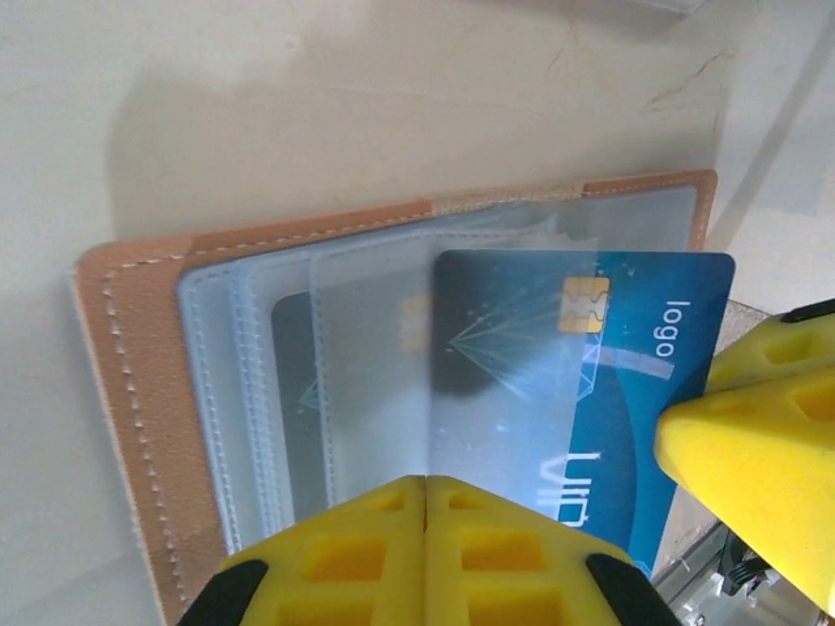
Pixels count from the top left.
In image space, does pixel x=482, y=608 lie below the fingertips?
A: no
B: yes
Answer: B: yes
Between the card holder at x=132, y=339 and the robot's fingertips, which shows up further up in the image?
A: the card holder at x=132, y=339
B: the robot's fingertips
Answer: A: the card holder at x=132, y=339
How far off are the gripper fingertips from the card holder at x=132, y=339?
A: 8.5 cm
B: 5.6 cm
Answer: B: 5.6 cm
